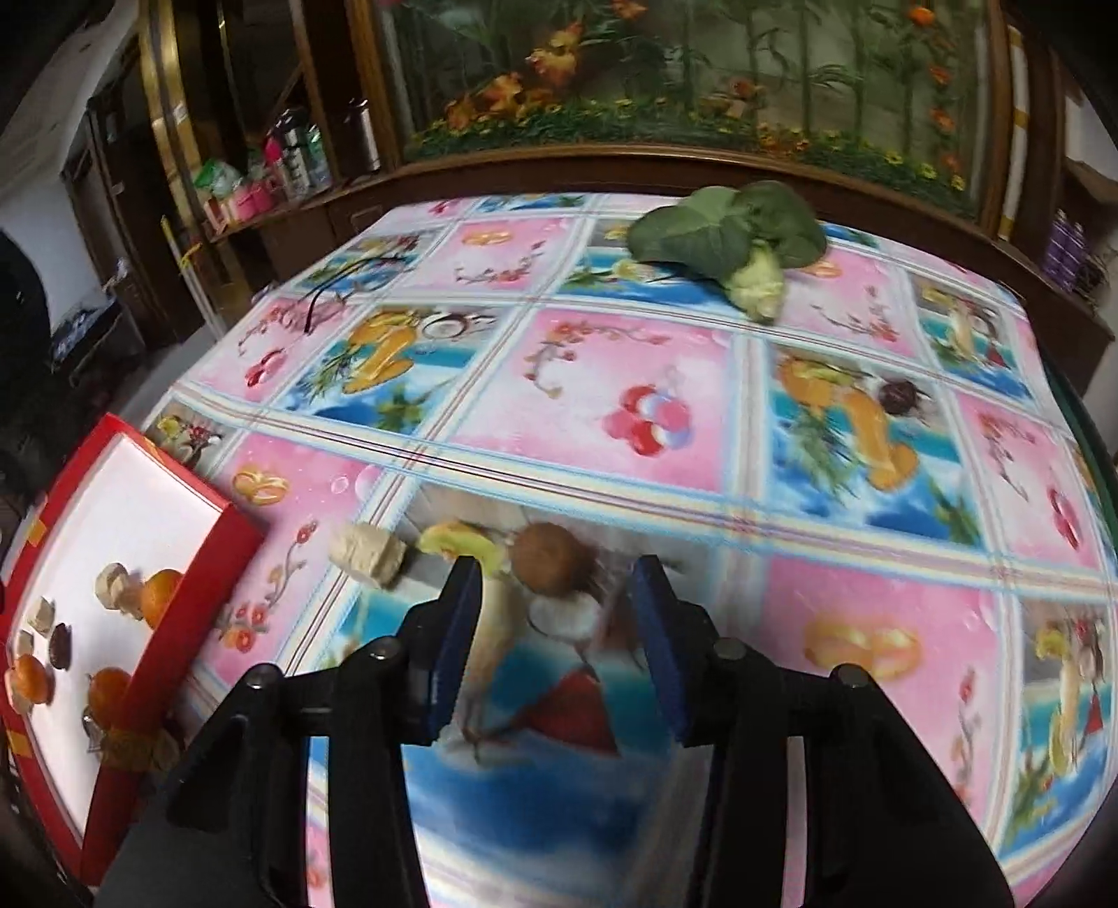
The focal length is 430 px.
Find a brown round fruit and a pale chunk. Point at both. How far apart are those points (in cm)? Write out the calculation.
Brown round fruit: at (548, 559), depth ≈ 13.0 cm
Pale chunk: at (366, 556), depth ≈ 13.8 cm
Difference across the image ≈ 6.4 cm
Depth difference = 13.8 - 13.0 = 0.8 cm
Distance = sqrt(difference across the image^2 + depth difference^2) = sqrt(6.4^2 + 0.8^2) = 6.4 cm
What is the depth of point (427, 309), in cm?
29.3
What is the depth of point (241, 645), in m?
0.134
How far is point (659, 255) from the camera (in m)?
0.277
